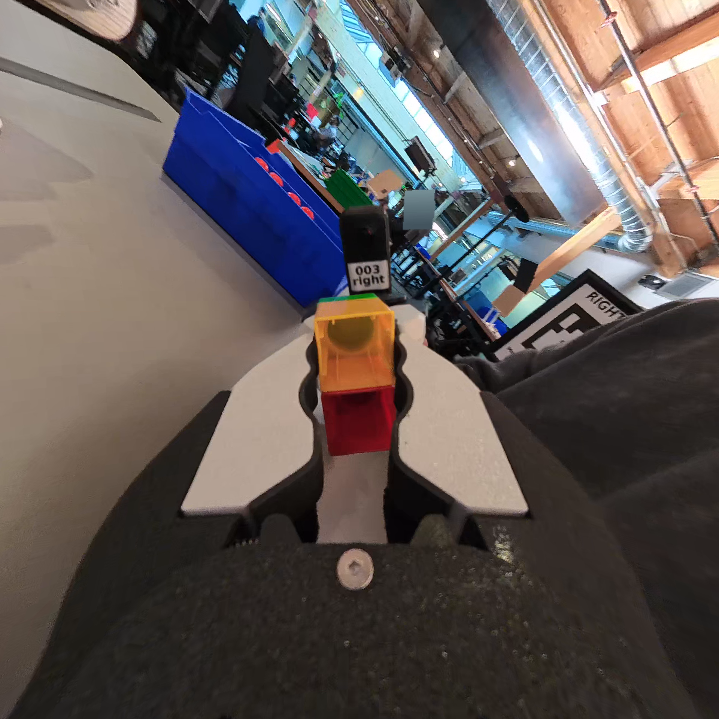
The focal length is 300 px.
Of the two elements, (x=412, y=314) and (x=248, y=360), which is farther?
(x=248, y=360)

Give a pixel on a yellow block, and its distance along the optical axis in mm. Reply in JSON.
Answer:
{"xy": [354, 350], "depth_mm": 128}

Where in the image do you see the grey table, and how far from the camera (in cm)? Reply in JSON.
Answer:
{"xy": [97, 311], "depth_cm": 20.8}

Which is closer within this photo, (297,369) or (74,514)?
(297,369)

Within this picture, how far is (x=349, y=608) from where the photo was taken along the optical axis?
0.147ft

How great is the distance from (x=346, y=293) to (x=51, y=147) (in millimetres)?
360

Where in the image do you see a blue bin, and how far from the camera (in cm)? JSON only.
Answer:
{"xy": [249, 218], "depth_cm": 41.1}

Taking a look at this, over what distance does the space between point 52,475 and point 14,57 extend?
1.602 ft

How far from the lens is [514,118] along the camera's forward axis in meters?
3.435

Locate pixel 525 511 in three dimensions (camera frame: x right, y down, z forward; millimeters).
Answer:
(34, 31, 61)

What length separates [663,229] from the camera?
11.004 feet

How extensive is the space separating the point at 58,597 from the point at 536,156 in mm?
4840

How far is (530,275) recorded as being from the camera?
237.4 cm

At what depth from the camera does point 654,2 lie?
2466 millimetres

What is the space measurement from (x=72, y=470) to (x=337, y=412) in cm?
13.1

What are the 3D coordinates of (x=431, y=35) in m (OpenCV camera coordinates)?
(1.112, -5.019, 4.677)

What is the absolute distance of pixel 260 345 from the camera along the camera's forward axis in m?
0.317

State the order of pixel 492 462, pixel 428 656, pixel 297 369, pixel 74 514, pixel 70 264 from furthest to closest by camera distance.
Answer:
pixel 70 264
pixel 74 514
pixel 297 369
pixel 492 462
pixel 428 656

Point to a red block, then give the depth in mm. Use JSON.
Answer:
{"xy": [356, 422], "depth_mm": 140}

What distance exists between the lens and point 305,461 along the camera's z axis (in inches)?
2.79

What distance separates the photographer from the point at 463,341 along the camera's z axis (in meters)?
2.803
